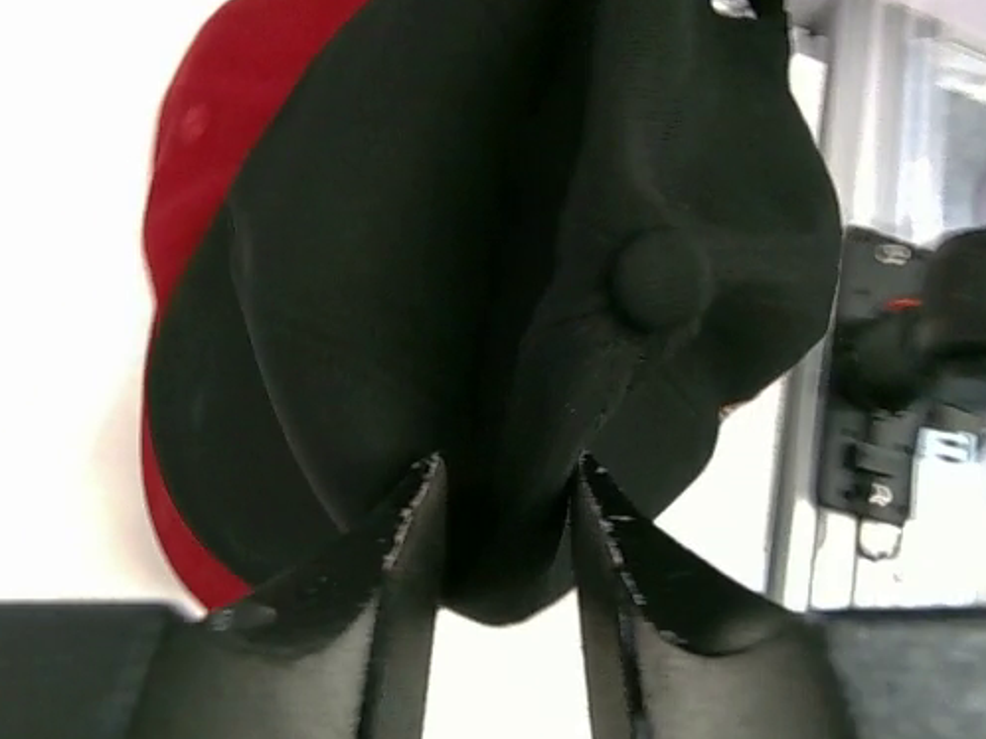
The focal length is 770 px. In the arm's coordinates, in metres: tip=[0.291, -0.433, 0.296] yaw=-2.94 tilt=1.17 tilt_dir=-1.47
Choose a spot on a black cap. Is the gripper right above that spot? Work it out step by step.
Black cap: pixel (471, 192)
Spot straight below the gripper: (505, 467)
Error right in the picture ≈ -0.008 m
Error up in the picture ≈ 0.055 m
Picture right, in the arm's axes = (cos(yaw), sin(yaw)) = (cos(-2.94), sin(-2.94)) = (-0.980, -0.200)
Picture up, in the arm's axes = (-sin(yaw), cos(yaw)) = (0.200, -0.980)
Move = error right × picture right + error up × picture up = -0.008 × (-0.980, -0.200) + 0.055 × (0.200, -0.980) = (0.019, -0.052) m
New position = tip + move = (0.291, -0.433) + (0.019, -0.052) = (0.310, -0.485) m
Length of the move = √(0.019² + (-0.052)²) = 0.055 m
Lined up (within 0.02 m)? 0.055 ≥ 0.02, so no
